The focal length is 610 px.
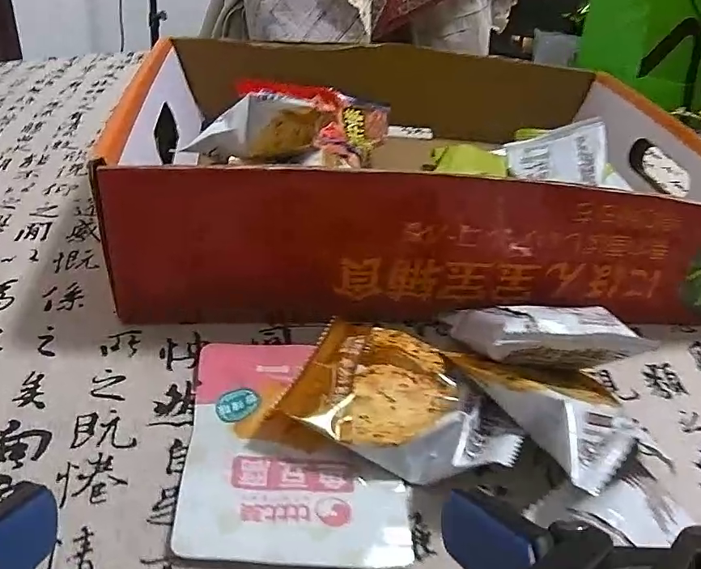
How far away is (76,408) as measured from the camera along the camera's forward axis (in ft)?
0.638

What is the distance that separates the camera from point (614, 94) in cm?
41.2

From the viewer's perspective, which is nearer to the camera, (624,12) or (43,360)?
(43,360)

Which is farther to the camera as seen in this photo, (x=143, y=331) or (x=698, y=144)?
(x=698, y=144)

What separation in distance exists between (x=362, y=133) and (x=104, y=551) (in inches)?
11.71

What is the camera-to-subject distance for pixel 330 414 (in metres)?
0.185

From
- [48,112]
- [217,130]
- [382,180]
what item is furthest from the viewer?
[48,112]

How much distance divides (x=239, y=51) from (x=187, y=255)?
0.227m

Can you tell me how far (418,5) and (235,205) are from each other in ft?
3.440

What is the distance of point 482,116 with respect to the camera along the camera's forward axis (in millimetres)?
443

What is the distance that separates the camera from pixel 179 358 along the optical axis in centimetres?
22.3

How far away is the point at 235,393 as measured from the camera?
0.673ft

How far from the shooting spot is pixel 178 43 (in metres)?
0.379

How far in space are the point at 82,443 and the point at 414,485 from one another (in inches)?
4.36

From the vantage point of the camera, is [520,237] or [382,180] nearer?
[382,180]

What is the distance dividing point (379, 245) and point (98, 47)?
1.788 m

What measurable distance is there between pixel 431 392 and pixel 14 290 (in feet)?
0.616

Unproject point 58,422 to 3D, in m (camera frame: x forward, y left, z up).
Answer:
(0.188, 0.100, -0.047)

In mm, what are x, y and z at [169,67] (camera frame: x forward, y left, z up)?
(348, 107, 137)

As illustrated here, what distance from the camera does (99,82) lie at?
0.520 m

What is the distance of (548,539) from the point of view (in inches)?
3.92

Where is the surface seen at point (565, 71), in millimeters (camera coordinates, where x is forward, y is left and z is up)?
(430, -170, 165)

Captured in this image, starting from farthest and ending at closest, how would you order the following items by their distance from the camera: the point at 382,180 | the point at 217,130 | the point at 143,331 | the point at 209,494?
the point at 217,130
the point at 143,331
the point at 382,180
the point at 209,494
